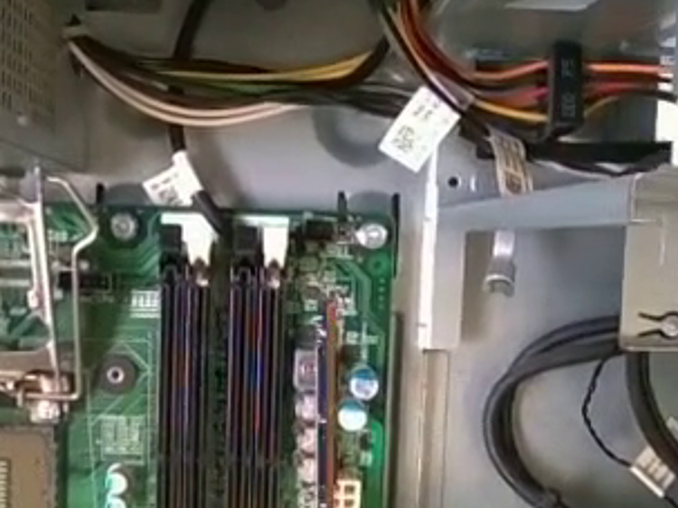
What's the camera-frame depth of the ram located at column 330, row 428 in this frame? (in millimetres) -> Maybe 247 millimetres.
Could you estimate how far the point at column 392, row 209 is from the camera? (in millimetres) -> Roughly 267 millimetres.
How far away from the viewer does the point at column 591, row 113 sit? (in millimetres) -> The point at column 591, row 113 sits about 270 millimetres away.
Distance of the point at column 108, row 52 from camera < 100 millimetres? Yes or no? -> no
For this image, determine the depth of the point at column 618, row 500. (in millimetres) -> The depth is 282 millimetres.
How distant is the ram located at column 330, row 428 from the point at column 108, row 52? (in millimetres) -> Estimated: 120 millimetres.
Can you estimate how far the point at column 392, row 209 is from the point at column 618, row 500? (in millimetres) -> It's about 118 millimetres.
